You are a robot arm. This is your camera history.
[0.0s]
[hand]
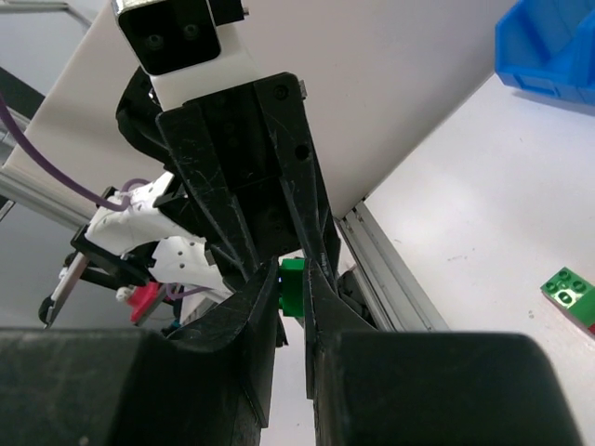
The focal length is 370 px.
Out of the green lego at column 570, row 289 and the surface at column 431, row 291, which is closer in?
Looking at the green lego at column 570, row 289 and the surface at column 431, row 291, what sits nearer the lens is the green lego at column 570, row 289.
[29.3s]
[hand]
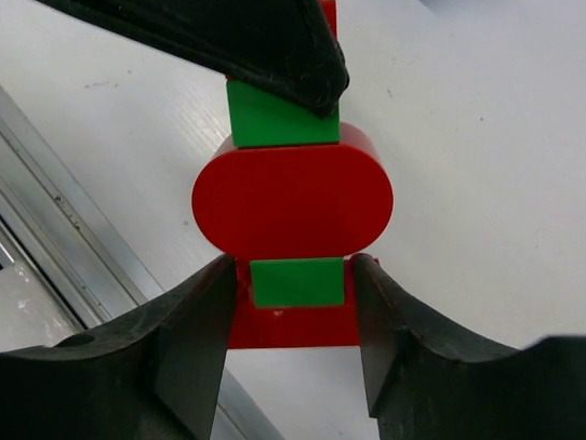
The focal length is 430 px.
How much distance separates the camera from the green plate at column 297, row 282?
Looking through the camera, the green plate at column 297, row 282 is about 14.5 centimeters away.
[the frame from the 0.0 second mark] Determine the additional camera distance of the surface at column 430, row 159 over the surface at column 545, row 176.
Along the viewing axis, the surface at column 430, row 159 lies beyond the surface at column 545, row 176 by 19.1 centimeters.
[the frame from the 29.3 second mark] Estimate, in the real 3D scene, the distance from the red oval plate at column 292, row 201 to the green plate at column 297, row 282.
The actual distance between the red oval plate at column 292, row 201 and the green plate at column 297, row 282 is close to 2.9 centimeters.
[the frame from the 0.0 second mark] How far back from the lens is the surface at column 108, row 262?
The surface at column 108, row 262 is at a depth of 47.5 centimeters.
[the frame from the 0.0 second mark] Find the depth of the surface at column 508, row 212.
Judging by eye, the surface at column 508, row 212 is 48.0 centimeters from the camera.
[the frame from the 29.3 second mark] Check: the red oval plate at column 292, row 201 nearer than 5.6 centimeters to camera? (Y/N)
N
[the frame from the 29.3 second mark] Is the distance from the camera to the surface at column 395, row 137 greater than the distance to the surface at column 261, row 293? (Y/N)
Y
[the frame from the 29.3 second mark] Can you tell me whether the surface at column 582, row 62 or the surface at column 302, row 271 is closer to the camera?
Looking at the surface at column 582, row 62 and the surface at column 302, row 271, the camera sits closer to the surface at column 302, row 271.
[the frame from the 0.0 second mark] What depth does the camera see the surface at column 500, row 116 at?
The surface at column 500, row 116 lies at roughly 58.1 centimeters from the camera.
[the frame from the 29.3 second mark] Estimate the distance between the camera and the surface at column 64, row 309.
The camera depth at the surface at column 64, row 309 is 33.1 centimeters.
